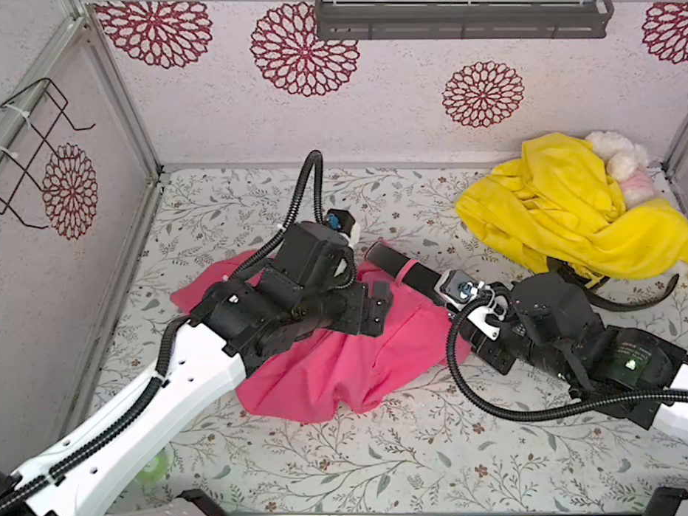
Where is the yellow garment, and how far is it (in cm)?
(558, 202), 101.0 cm
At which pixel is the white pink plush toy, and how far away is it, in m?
(627, 160), 1.025 m
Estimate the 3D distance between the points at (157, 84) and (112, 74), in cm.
8.3
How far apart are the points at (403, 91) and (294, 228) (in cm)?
65.0
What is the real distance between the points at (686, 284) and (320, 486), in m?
0.753
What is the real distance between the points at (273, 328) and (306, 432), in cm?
42.2
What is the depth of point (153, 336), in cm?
97.2
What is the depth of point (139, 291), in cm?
102.7
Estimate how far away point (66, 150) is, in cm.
95.9
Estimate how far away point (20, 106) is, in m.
0.797
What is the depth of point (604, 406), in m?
0.523
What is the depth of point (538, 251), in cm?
102.5
